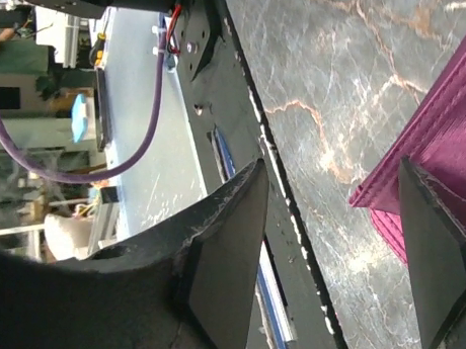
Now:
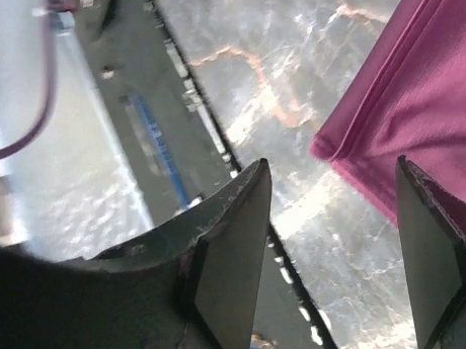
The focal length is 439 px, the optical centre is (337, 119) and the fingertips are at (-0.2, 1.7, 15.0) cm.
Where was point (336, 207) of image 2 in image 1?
[377, 268]
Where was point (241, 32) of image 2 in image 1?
[308, 88]
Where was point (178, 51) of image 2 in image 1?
[256, 98]
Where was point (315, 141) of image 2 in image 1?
[357, 191]
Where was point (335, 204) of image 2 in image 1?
[377, 265]
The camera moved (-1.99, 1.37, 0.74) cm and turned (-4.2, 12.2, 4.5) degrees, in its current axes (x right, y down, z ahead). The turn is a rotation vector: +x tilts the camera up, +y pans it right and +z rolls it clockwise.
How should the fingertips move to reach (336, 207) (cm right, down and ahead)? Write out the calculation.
Match in image 1: (377, 268)
Lens distortion: small
With the camera's turn undone = (377, 268) rotated by (4.2, -12.2, -4.5) degrees = (293, 233)
Disparity in x = 293 - 336 = -43 px
Pixels from centre = 293 - 337 = -44 px
Depth = (focal length * move right - pixels from centre * move ahead) / disparity = (439 * (-1.99) - (-44) * 0.74) / (-43) = (-873.61 - (-32.56)) / (-43) = -841.05 / (-43) = 19.6 cm
Right of the camera = (x - centre x) * depth / focal length = (336 - 337) * 19.6 / 439 = 0.0 cm
Down from the camera = (y - centre y) * depth / focal length = (207 - 119) * 19.6 / 439 = 3.9 cm
Offset = (right, down, depth) - fingertips = (0.0, 3.9, 19.6) - (-0.2, 1.7, 15.0) = (0.2, 2.2, 4.6) cm
Between the fingers? no
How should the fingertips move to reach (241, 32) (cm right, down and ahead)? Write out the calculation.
Match in image 1: (308, 88)
Lens distortion: small
With the camera's turn undone = (308, 88) rotated by (4.2, -12.2, -4.5) degrees = (207, 60)
Disparity in x = 207 - 241 = -34 px
Pixels from centre = 207 - 337 = -130 px
Depth = (focal length * move right - pixels from centre * move ahead) / disparity = (439 * (-1.99) - (-130) * 0.74) / (-34) = (-873.61 - (-96.2)) / (-34) = -777.41 / (-34) = 22.9 cm
Right of the camera = (x - centre x) * depth / focal length = (241 - 337) * 22.9 / 439 = -5.0 cm
Down from the camera = (y - centre y) * depth / focal length = (32 - 119) * 22.9 / 439 = -4.5 cm
Offset = (right, down, depth) - fingertips = (-5.0, -4.5, 22.9) - (-0.2, 1.7, 15.0) = (-4.8, -6.2, 7.9) cm
Between the fingers? no
